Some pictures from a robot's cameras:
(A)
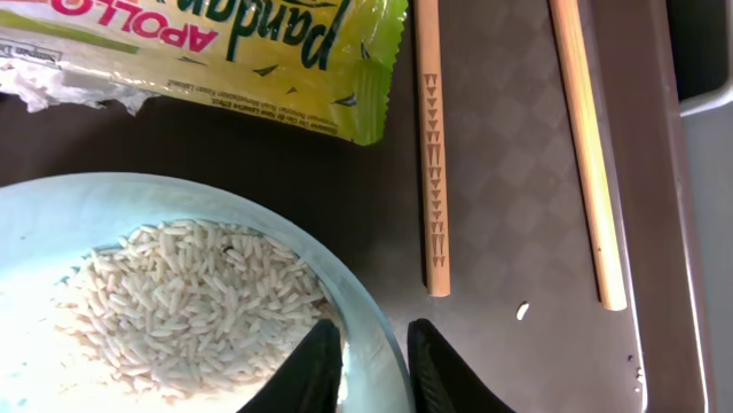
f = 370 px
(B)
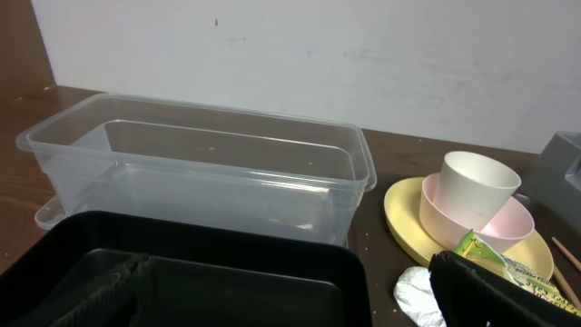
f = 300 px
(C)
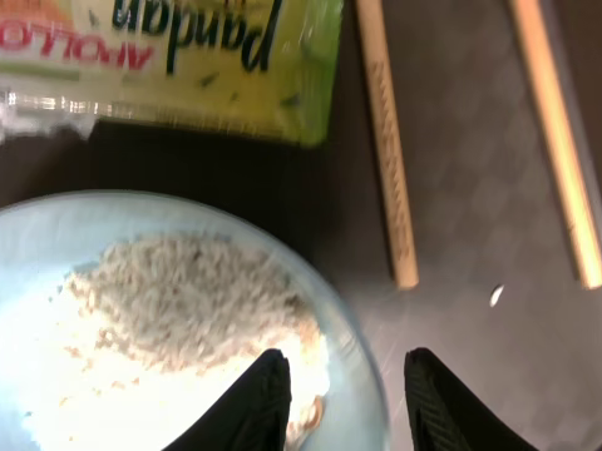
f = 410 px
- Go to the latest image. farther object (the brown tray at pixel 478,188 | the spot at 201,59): brown tray at pixel 478,188
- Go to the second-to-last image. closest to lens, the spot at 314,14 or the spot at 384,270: spot at 384,270
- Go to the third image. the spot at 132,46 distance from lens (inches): 4.1
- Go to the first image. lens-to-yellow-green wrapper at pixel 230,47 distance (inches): 3.6
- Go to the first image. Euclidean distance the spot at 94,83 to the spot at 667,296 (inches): 7.5
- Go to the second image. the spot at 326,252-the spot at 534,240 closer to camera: spot at 326,252
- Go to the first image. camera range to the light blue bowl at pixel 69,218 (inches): 3.5
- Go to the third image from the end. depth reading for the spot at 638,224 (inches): 5.2
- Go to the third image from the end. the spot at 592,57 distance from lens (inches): 5.0
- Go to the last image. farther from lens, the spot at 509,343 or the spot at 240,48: spot at 509,343
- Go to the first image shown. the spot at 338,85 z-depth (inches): 4.0
